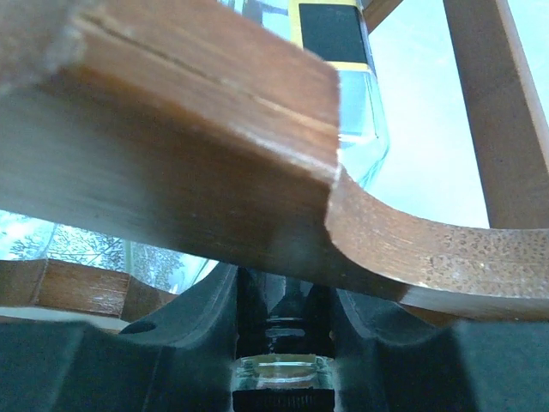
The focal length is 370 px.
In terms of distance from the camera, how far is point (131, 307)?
12.6cm

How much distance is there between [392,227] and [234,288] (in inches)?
1.94

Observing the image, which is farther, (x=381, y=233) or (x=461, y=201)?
(x=461, y=201)

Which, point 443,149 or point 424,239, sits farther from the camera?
point 443,149

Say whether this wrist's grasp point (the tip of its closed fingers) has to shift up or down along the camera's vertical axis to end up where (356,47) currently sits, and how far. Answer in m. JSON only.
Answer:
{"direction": "up", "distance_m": 0.067}

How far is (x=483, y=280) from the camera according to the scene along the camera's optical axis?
72 mm

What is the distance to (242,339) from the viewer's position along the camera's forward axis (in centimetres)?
8.9

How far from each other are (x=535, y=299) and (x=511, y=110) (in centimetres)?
8.0

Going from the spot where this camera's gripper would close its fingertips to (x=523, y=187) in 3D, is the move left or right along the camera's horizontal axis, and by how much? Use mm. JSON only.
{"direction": "right", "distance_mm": 73}

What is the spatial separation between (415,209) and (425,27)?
19.6 cm

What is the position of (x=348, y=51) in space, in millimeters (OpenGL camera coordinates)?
(22, 45, -106)

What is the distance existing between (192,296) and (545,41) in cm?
34.0

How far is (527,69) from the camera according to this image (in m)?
0.13

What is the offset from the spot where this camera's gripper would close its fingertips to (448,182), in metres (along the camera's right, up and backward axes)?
(0.185, 0.046, -0.245)

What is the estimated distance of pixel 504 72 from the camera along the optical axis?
130 millimetres

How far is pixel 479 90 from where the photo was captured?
137 mm

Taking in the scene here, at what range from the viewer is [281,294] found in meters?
0.10

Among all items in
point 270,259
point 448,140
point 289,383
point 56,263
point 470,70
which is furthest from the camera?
point 448,140

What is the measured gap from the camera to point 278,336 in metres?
0.10

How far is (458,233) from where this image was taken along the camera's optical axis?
2.98 inches

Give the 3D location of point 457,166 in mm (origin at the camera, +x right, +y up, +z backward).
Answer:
(195, 41, -382)

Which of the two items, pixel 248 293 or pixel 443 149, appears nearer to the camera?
pixel 248 293

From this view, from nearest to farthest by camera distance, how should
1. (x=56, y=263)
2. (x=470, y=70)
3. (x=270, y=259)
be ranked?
(x=270, y=259)
(x=56, y=263)
(x=470, y=70)

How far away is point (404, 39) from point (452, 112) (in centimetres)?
8.5

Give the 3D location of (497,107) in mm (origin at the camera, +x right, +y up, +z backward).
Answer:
(80, 35, -128)

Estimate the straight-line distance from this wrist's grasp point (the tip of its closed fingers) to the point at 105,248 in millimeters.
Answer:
154

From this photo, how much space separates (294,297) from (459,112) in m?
0.32
